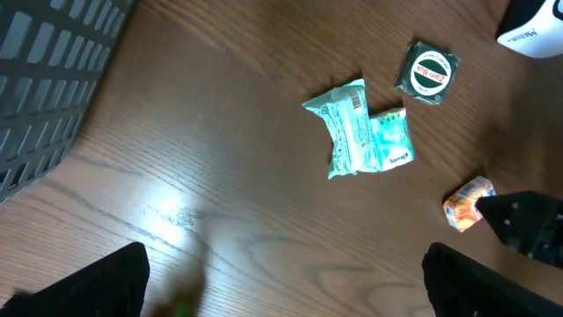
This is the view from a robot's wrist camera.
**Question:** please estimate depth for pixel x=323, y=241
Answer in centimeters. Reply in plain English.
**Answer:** From where the picture was taken, pixel x=323, y=241 is about 41.7 centimeters away.

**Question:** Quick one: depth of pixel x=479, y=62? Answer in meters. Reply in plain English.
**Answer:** From where the picture was taken, pixel x=479, y=62 is about 0.408 meters away.

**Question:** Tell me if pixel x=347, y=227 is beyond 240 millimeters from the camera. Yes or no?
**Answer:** Yes.

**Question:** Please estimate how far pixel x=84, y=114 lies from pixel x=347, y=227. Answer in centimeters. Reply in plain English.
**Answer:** Straight-line distance, pixel x=84, y=114 to pixel x=347, y=227: 36.9 centimeters.

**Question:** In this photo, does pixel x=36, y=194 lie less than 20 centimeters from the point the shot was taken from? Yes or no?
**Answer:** No.

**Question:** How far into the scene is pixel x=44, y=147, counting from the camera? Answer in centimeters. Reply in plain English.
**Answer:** From where the picture was taken, pixel x=44, y=147 is about 25.6 centimeters away.

